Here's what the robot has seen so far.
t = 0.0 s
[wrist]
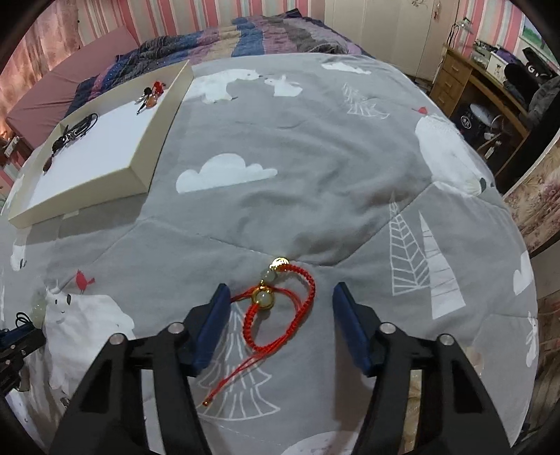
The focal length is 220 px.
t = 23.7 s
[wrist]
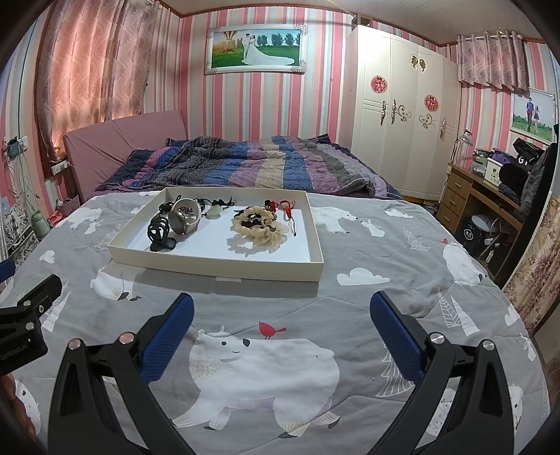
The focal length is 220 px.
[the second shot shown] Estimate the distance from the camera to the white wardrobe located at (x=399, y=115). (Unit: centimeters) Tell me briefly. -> About 198.5 cm from the camera.
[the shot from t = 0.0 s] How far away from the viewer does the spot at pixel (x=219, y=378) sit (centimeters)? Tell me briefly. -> Looks like 9.9 cm.
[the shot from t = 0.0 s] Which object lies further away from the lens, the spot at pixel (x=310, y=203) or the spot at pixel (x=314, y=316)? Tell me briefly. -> The spot at pixel (x=310, y=203), by depth.
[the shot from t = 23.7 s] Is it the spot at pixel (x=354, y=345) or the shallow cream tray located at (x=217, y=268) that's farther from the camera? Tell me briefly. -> The shallow cream tray located at (x=217, y=268), I'd say.
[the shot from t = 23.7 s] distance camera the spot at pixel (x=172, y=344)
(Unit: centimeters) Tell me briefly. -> The camera is 8.0 cm from the spot at pixel (x=172, y=344).
